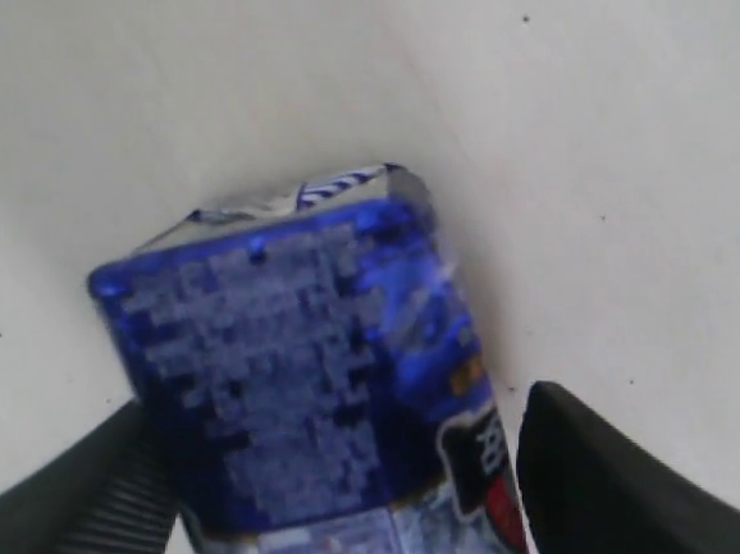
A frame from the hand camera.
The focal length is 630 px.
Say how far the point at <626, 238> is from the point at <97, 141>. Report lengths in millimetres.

101 mm

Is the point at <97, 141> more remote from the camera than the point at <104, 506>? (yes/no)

yes

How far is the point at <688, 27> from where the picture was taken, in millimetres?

111 mm

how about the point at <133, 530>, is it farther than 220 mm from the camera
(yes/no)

no

